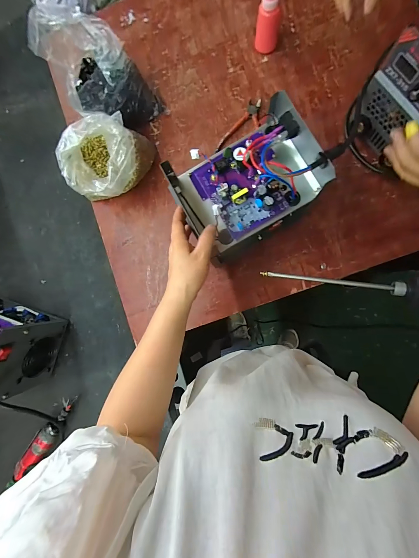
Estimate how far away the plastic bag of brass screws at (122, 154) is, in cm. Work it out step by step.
Edge pixels: (68, 126), (135, 186)
Physical size: about 18.3 cm
Size in pixels = sqrt((135 - 68)^2 + (186 - 126)^2) = 90 px
Focal length: about 260 px
Distance = focal length * physical size / size in pixels = 260 * 18.3 / 90 = 52.9 cm
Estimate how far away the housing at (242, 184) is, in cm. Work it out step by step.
Edge pixels: (184, 213), (313, 135)
Physical size: about 23.4 cm
Size in pixels = sqrt((313 - 184)^2 + (213 - 135)^2) = 151 px
Distance = focal length * physical size / size in pixels = 260 * 23.4 / 151 = 40.3 cm
